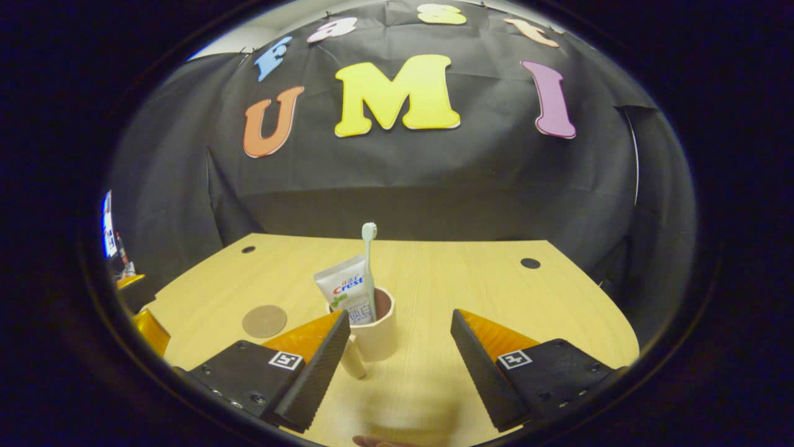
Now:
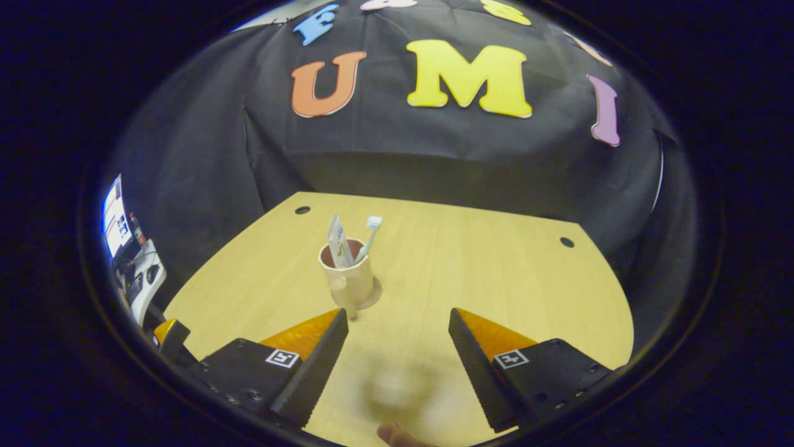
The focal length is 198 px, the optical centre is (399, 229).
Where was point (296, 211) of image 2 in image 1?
[243, 250]
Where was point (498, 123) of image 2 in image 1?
[425, 140]
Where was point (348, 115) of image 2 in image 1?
[286, 153]
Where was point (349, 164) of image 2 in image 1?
[289, 203]
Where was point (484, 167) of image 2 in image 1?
[416, 193]
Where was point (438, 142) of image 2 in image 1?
[364, 172]
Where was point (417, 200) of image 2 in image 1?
[353, 236]
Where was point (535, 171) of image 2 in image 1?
[476, 187]
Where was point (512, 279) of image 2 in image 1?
[443, 315]
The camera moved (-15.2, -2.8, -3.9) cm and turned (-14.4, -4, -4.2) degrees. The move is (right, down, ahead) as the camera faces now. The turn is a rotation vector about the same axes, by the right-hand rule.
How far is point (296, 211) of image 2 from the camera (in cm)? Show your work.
Match in image 1: (243, 250)
Lens distortion: too large to triangulate
Depth by eye ≈ 61.1 cm
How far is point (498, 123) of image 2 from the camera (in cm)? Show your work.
Match in image 1: (425, 140)
Lens distortion: too large to triangulate
Depth by eye ≈ 41.8 cm
